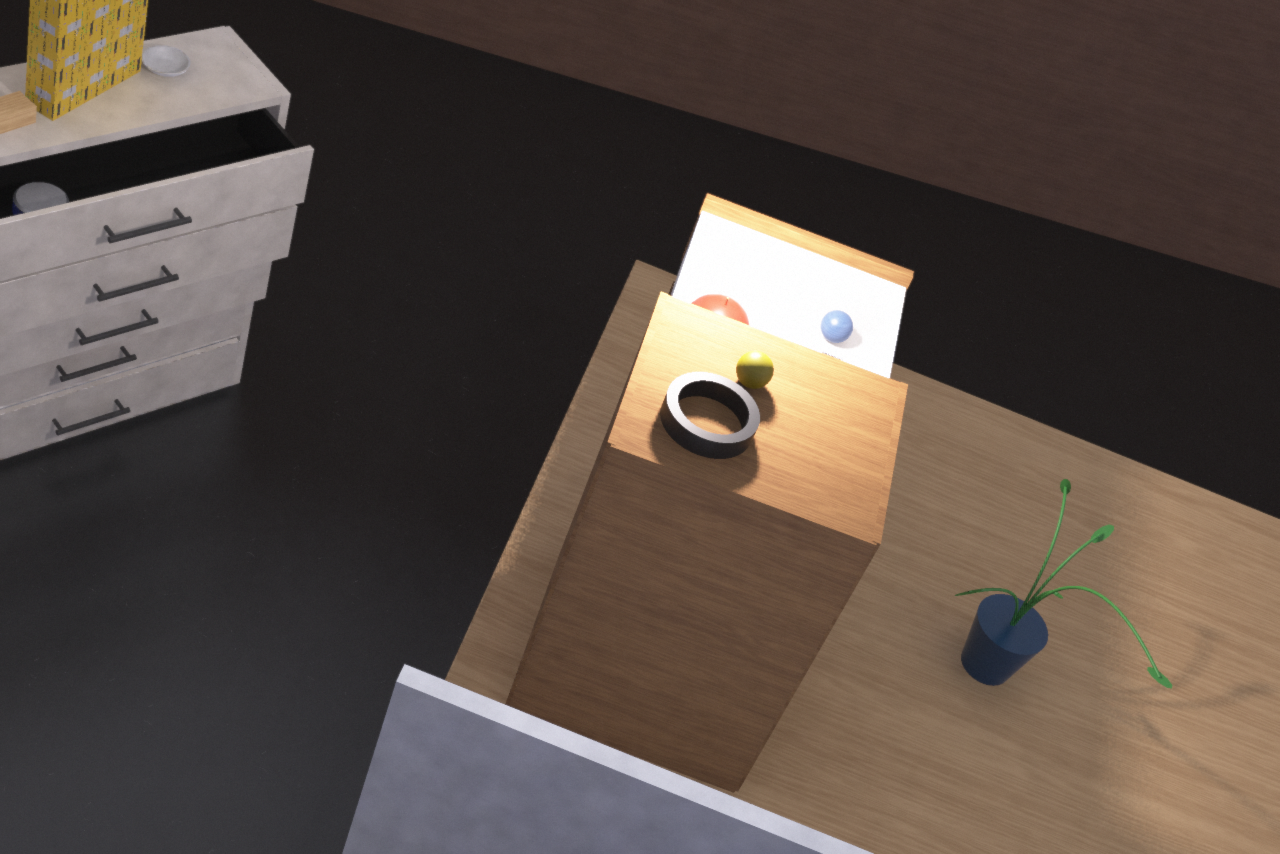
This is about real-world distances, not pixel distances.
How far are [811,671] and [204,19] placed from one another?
109.41 inches

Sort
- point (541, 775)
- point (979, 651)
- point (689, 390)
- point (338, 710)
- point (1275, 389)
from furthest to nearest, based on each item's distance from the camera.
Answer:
point (1275, 389)
point (338, 710)
point (979, 651)
point (689, 390)
point (541, 775)

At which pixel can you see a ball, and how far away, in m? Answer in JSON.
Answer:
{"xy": [754, 369], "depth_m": 1.855}

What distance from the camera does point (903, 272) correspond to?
2122 millimetres

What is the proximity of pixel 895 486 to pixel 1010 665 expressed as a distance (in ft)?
1.17

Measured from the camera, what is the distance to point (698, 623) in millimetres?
1903

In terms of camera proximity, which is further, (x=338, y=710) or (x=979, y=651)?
(x=338, y=710)

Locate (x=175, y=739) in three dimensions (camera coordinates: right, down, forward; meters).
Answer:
(-0.766, 0.515, 2.949)

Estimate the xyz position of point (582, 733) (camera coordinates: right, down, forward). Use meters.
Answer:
(-0.067, 0.355, 2.069)

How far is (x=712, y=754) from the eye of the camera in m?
2.04

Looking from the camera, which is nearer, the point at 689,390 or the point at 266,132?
the point at 689,390

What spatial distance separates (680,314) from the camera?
193.5cm

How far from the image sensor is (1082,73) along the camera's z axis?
4.47 m

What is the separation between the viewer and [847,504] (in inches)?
70.92

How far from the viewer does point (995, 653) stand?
225.4 centimetres

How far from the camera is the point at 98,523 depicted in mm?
3209

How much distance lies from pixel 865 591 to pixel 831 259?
0.48 metres

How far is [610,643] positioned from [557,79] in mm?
2871
